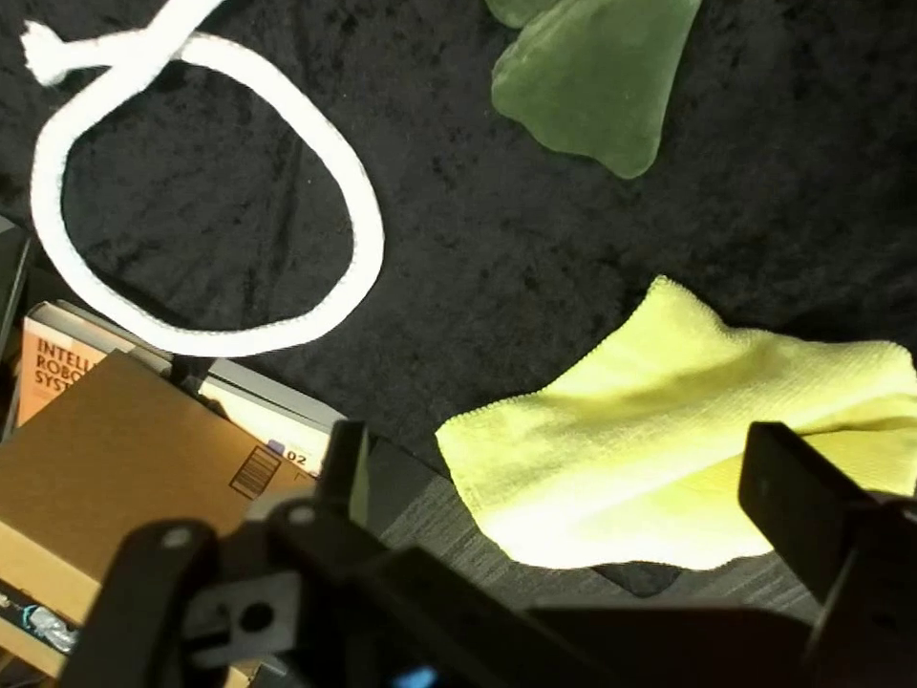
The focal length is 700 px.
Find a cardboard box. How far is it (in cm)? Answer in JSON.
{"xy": [127, 449], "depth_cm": 77.2}
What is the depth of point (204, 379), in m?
0.880
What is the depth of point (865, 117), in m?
0.259
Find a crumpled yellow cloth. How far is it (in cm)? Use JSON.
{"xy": [624, 429], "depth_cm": 28.3}
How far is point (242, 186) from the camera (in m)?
0.336
